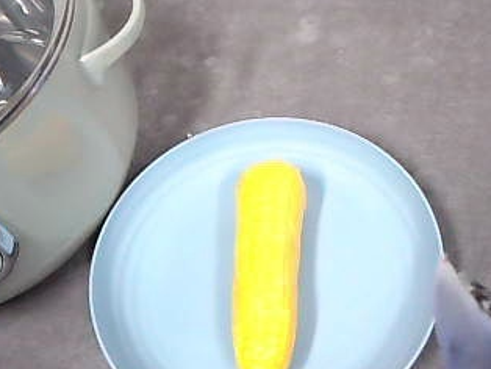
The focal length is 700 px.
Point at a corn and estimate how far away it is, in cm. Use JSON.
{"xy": [271, 194], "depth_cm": 40.5}
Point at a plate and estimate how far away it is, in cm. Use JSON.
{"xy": [160, 277], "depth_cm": 42.8}
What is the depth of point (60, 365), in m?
0.416
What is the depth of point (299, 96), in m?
0.495
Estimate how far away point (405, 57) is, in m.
0.491
